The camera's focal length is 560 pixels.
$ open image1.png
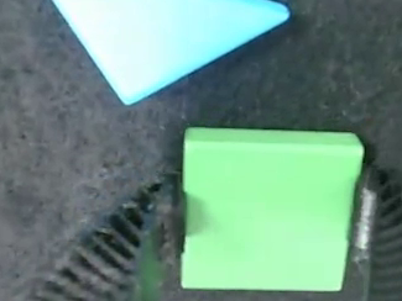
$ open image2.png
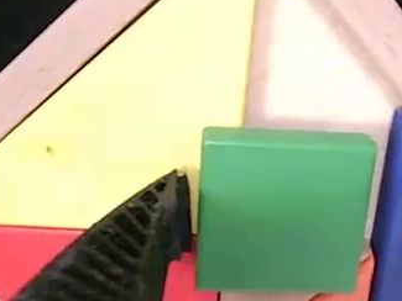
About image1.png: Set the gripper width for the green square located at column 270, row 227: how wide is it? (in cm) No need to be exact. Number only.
3
